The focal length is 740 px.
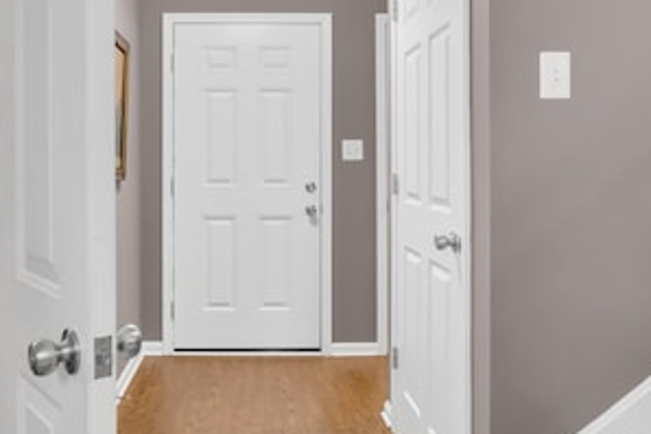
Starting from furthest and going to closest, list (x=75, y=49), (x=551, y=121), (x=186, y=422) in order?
1. (x=186, y=422)
2. (x=551, y=121)
3. (x=75, y=49)

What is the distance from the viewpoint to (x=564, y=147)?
194 cm

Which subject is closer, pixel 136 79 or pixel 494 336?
pixel 494 336

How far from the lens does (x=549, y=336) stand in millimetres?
1975

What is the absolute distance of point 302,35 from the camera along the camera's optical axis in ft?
14.0

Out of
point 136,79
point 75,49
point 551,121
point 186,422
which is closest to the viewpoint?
point 75,49

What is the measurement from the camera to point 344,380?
392 cm

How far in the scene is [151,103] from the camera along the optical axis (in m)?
4.21

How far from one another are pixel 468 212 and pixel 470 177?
0.10 m

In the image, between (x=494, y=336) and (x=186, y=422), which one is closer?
(x=494, y=336)

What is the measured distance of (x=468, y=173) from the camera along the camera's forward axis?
2.07 m

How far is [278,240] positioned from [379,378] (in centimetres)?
96

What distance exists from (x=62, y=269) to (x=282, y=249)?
3351 mm

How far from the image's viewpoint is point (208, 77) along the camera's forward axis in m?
4.22

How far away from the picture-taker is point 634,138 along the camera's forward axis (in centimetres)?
196

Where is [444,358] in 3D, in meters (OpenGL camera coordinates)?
(0.36, -0.44, -2.39)

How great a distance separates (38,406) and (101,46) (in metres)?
0.57

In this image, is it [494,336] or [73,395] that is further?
[494,336]

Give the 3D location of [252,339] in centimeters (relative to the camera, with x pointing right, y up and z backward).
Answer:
(-44, -71, -435)

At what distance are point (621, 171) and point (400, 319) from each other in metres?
1.28

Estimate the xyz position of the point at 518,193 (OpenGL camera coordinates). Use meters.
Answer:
(0.48, 0.07, -1.93)

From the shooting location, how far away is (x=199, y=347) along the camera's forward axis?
4.30m

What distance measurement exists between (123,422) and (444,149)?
1.87 metres
